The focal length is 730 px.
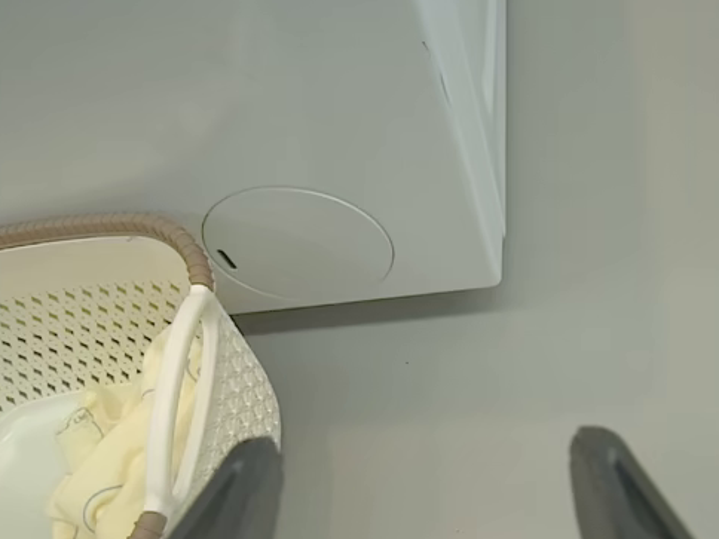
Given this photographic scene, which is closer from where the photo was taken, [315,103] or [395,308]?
[315,103]

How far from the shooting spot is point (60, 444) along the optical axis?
476mm

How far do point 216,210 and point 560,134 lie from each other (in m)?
0.26

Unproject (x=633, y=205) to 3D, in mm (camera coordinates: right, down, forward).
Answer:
(175, -41, 465)

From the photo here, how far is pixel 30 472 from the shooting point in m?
0.50

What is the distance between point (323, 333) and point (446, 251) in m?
0.12

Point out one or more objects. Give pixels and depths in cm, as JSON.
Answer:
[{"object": "washing machine", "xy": [149, 51], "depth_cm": 31.4}]

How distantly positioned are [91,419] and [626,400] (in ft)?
1.06

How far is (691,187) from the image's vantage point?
0.46m

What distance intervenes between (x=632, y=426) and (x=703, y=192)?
0.17 m

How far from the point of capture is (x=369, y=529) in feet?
1.31

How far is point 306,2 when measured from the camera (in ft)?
0.94

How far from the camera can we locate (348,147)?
0.35 metres

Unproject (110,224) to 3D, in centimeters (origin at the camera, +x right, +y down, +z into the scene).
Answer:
(-12.6, -2.1, 39.4)

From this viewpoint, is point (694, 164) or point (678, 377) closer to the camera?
point (678, 377)

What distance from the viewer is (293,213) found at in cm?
39.1

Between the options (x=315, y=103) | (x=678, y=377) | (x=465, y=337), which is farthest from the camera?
(x=465, y=337)

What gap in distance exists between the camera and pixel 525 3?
0.61 meters
